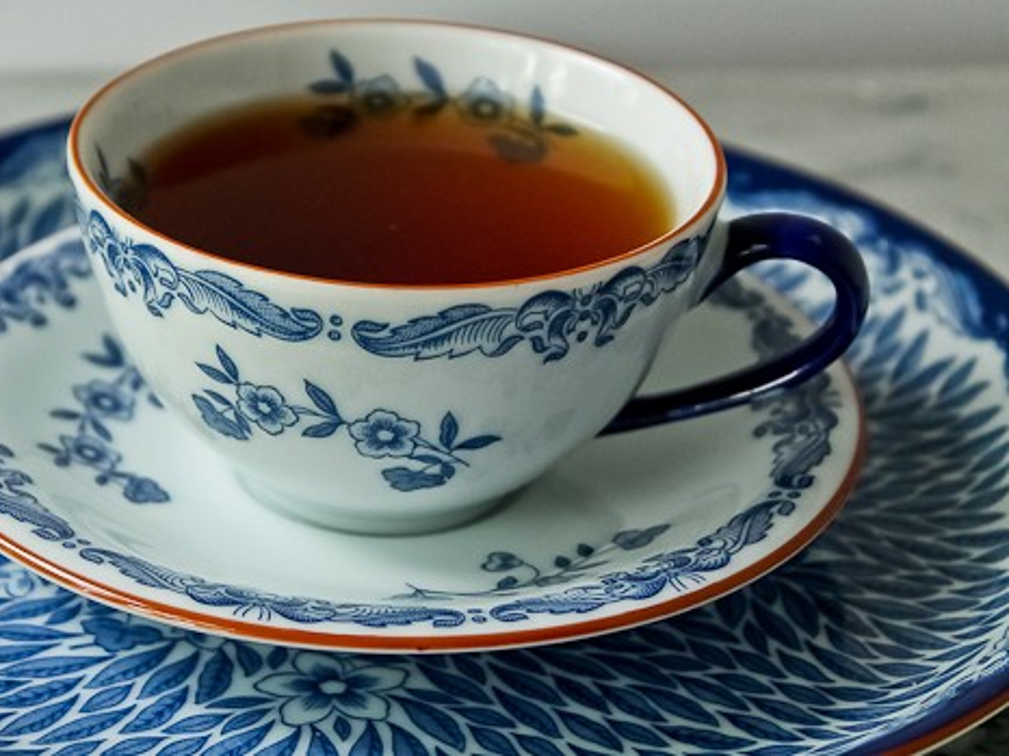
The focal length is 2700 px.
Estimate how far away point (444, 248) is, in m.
0.47
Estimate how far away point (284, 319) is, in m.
0.42
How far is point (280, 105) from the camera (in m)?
0.51
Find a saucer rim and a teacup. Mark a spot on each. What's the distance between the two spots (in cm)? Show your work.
Saucer rim: at (289, 624), depth ≈ 40.6 cm
Teacup: at (421, 345), depth ≈ 41.6 cm
Offset across the image ≈ 4.7 cm
Depth offset = 41.6 - 40.6 = 1.0 cm
Distance = √(offset across the image² + depth offset²) = √(4.7² + 1.0²) = 4.8 cm
